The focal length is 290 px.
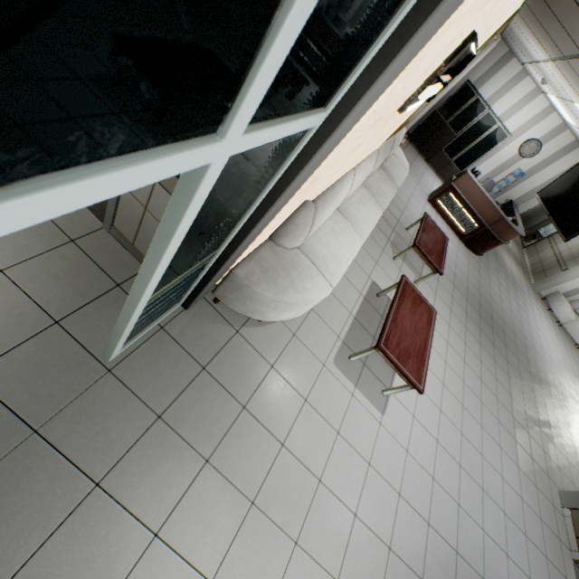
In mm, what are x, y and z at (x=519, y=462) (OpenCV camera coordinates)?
(3911, 2943, 4918)

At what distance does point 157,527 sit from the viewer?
1.89 m

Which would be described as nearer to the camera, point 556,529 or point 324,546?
point 324,546

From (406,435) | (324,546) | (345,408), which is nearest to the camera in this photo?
(324,546)

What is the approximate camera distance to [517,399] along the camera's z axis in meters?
6.01

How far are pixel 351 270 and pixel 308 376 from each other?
6.63ft

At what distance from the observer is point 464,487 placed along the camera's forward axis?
150 inches

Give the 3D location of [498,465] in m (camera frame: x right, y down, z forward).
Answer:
(3.24, 2.74, 4.50)

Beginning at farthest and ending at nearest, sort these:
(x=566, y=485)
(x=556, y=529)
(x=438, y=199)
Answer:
(x=438, y=199)
(x=566, y=485)
(x=556, y=529)

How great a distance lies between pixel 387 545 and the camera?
2.79 metres

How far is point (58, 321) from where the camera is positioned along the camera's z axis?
81.4 inches

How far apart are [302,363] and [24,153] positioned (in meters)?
3.01

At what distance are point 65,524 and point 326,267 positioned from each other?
2751 millimetres

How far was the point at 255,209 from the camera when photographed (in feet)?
5.51

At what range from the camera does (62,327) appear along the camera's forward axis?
6.78ft

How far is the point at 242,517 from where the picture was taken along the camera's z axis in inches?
86.4

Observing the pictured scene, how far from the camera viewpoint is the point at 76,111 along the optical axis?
382 millimetres

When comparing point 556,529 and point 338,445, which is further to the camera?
point 556,529

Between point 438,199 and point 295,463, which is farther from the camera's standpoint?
point 438,199

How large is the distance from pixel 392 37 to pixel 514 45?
378 inches

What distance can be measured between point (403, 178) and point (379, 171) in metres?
0.99

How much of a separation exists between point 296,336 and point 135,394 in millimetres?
1690

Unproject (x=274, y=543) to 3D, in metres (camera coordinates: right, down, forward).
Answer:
(-0.12, 1.96, 2.24)
